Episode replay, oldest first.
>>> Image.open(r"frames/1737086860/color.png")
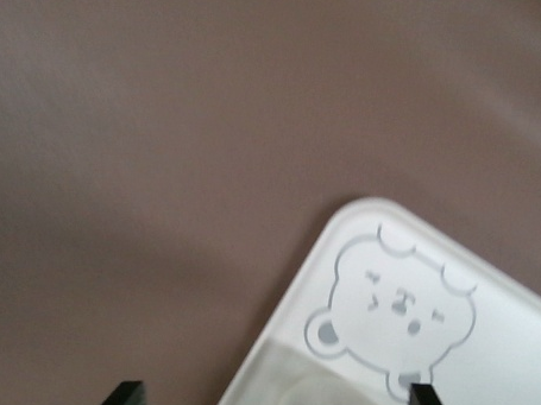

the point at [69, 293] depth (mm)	272
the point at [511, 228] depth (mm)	289
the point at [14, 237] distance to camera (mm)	271
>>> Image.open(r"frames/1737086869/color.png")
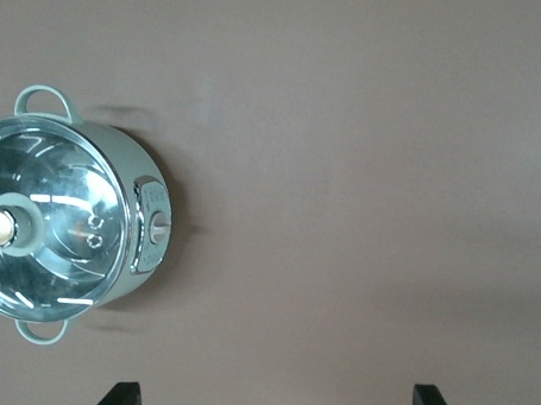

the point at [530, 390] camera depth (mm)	585
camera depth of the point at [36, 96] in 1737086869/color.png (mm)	687
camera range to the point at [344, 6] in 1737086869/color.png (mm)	602
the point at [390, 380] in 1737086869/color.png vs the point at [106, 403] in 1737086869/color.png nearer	point at [106, 403] in 1737086869/color.png
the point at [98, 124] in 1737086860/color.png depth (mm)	276
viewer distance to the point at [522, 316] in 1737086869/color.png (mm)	582
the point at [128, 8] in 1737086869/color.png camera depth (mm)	655
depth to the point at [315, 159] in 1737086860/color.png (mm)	283
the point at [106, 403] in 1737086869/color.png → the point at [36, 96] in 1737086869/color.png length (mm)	654
